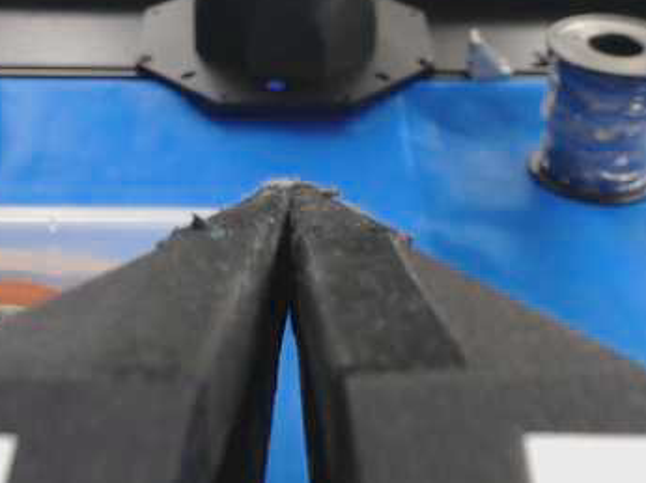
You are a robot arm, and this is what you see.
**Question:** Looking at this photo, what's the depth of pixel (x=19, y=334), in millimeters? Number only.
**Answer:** 103

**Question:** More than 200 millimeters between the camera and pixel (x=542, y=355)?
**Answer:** no

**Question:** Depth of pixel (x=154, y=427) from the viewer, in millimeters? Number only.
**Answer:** 89

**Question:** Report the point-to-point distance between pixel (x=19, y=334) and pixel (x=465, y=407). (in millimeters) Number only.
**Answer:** 39

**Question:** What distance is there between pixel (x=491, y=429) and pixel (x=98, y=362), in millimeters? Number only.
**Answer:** 32

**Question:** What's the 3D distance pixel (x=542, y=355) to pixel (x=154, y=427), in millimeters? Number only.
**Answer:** 32

